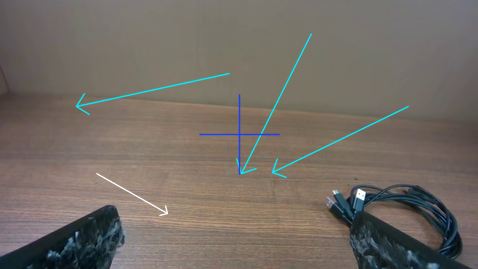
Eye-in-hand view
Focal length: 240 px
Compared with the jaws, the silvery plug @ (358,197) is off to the right.
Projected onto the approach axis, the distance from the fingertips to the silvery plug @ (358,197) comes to 183 mm.
